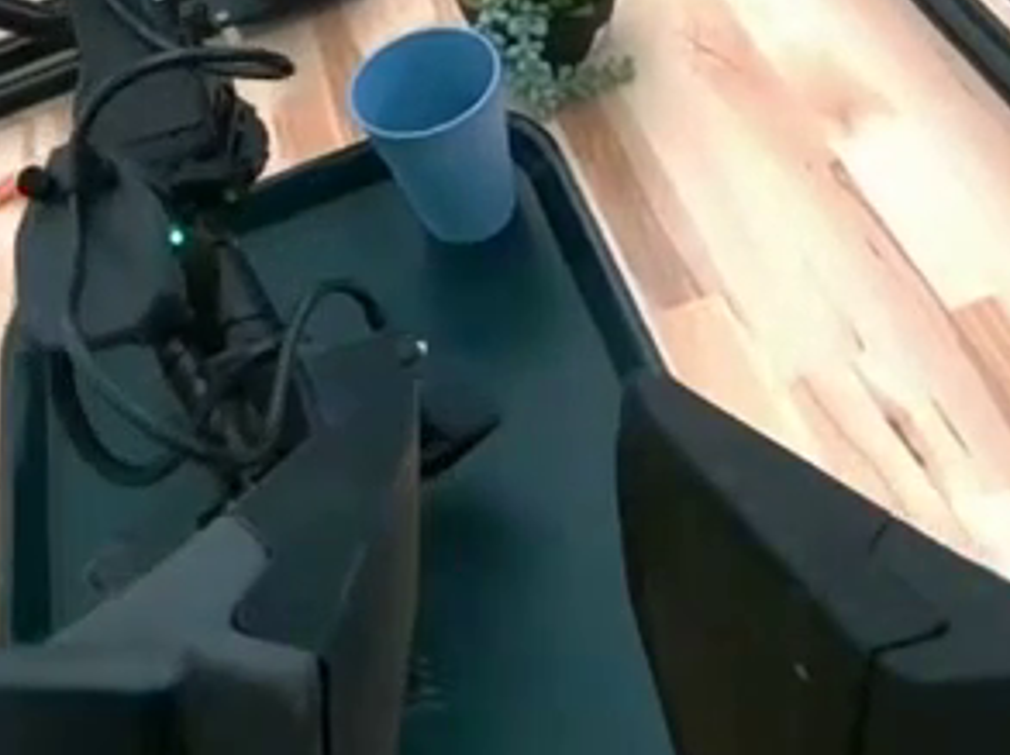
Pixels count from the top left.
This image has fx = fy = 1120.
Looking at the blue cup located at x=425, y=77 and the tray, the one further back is the blue cup.
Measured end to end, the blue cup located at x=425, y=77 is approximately 5 inches.
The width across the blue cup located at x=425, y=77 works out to 3 inches.
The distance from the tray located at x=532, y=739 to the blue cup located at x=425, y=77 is 14 inches.
